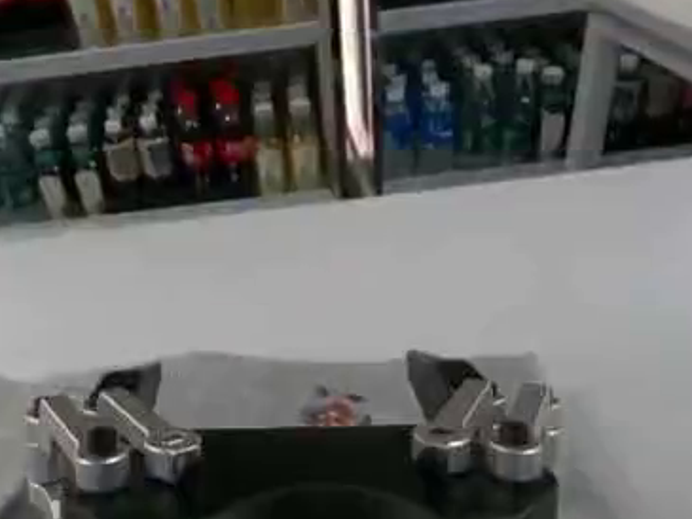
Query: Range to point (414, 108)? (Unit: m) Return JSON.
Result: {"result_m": 1.231}
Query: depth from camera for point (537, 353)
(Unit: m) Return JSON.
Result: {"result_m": 0.318}
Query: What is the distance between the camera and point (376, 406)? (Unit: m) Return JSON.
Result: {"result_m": 0.293}
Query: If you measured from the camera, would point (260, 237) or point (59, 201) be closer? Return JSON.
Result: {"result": "point (260, 237)"}
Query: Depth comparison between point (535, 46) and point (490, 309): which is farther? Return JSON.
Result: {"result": "point (535, 46)"}
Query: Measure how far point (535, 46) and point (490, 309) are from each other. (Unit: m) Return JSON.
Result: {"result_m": 1.121}
